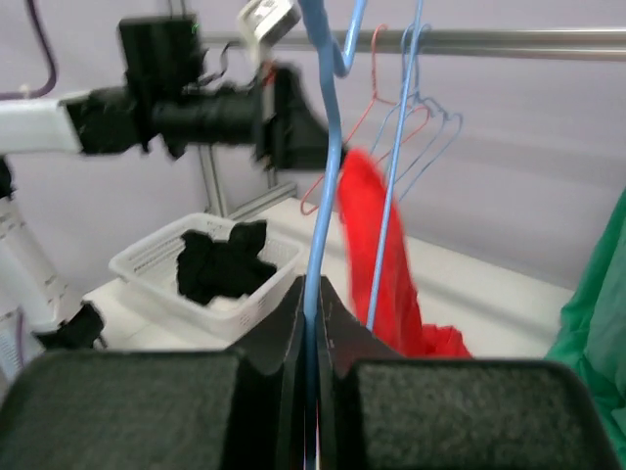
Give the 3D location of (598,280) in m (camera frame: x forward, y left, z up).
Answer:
(0.665, -0.500, -0.071)

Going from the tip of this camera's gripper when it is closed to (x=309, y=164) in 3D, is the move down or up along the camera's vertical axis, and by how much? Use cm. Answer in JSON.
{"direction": "up", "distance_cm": 9.0}

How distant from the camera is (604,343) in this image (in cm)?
50.1

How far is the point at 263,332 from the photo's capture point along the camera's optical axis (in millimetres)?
90

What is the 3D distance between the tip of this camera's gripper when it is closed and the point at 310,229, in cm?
93.2

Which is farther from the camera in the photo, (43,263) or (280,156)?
(43,263)

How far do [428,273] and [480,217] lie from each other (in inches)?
7.35

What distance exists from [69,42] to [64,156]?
0.21 m

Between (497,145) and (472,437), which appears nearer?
(472,437)

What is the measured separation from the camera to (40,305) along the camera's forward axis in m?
0.54

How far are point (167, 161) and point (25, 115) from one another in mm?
569

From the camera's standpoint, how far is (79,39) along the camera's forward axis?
71.4 centimetres

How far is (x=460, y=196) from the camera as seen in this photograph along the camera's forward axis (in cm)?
91.6

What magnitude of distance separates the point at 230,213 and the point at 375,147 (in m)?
0.44

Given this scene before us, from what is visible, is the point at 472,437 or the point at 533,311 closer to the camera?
the point at 472,437

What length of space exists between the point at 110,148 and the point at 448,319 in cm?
65.1

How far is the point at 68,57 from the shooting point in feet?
2.33

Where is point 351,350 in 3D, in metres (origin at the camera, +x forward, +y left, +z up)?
(0.079, -0.008, -0.023)

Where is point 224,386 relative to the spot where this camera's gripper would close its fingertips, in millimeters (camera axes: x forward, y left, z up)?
(-116, 6, 5)

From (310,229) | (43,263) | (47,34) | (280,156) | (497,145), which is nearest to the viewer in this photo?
(280,156)

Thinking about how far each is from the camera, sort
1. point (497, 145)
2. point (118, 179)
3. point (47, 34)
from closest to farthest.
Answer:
point (47, 34)
point (497, 145)
point (118, 179)

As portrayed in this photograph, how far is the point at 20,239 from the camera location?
511 millimetres

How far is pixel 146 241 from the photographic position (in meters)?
0.85

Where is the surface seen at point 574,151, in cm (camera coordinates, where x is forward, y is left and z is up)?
(73.0, -50.4, 17.1)

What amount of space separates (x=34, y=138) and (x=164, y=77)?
0.580 ft

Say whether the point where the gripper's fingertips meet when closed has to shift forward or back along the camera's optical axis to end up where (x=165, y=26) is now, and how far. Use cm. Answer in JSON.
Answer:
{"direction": "forward", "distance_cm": 17.7}

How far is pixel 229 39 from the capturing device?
2.401ft
